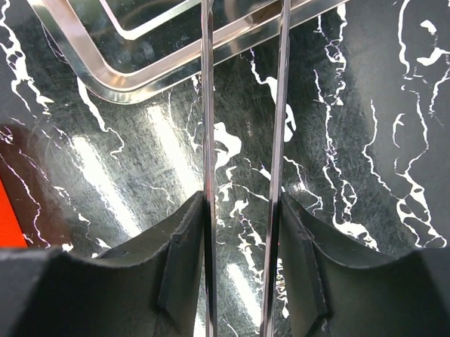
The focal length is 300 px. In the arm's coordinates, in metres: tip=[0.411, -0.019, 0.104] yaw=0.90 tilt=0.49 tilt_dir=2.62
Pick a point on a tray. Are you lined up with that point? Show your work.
Tray: at (113, 88)
Going straight down, the gripper lands at: (251, 138)
Error right in the picture ≈ -0.101 m
Error up in the picture ≈ 0.041 m
Picture right, in the arm's axes = (cos(yaw), sin(yaw)) = (cos(0.90), sin(0.90)) = (0.622, 0.783)
Picture up, in the arm's axes = (-sin(yaw), cos(yaw)) = (-0.783, 0.622)
Move = error right × picture right + error up × picture up = -0.101 × (0.622, 0.783) + 0.041 × (-0.783, 0.622) = (-0.095, -0.054) m
New position = tip + move = (0.411, -0.019) + (-0.095, -0.054) = (0.316, -0.073) m
Distance to move = √((-0.095)² + (-0.054)²) = 0.109 m
Lined up (within 0.02 m)? 0.109 ≥ 0.02, so no
